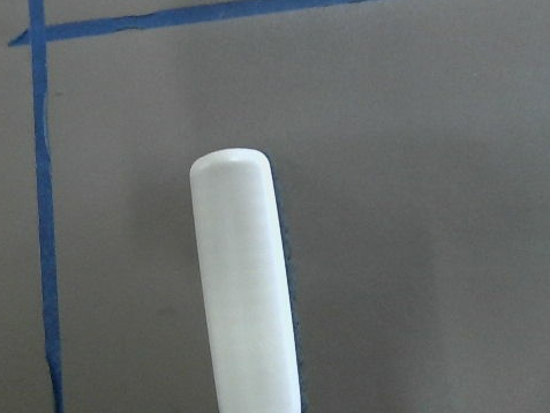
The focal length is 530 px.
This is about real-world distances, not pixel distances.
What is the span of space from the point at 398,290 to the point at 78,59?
0.23 m

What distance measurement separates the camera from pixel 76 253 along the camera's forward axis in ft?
1.04

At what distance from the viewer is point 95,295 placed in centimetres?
31.6

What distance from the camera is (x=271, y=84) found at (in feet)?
1.01

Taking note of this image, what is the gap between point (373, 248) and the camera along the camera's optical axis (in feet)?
0.98

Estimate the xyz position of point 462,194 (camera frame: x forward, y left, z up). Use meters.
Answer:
(0.294, -0.103, 0.007)

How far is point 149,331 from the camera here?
0.31 metres

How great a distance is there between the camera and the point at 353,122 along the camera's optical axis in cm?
30.1

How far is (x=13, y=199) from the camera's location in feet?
1.06

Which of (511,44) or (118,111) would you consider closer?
(511,44)

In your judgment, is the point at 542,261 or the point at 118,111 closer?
the point at 542,261

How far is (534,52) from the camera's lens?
0.29 m

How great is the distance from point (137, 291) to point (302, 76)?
15.8 centimetres

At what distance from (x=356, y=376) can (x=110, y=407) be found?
0.15 metres

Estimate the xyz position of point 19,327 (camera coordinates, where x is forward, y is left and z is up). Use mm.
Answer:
(321, 155, -73)

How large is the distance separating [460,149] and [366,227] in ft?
0.22

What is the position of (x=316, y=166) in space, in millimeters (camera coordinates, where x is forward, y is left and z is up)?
(303, -24, 23)

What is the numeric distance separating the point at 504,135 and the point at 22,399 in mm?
319

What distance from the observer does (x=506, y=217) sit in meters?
0.29

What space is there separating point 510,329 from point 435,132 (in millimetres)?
114
